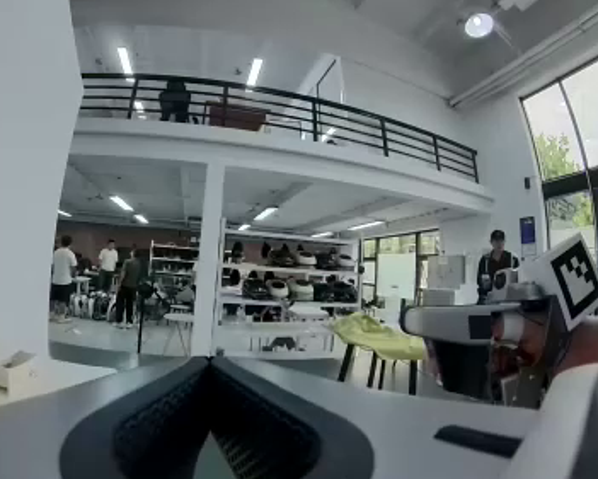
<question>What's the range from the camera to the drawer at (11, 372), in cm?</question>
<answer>Roughly 34.0 centimetres</answer>
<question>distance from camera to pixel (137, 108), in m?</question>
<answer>Roughly 2.608 metres</answer>
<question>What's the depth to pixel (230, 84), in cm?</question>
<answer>Roughly 318.6 centimetres</answer>
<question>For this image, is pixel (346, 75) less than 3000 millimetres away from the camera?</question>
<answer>No</answer>
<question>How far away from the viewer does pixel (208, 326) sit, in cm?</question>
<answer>Roughly 269.2 centimetres</answer>
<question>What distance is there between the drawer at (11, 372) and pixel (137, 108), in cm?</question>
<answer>Roughly 335.1 centimetres</answer>
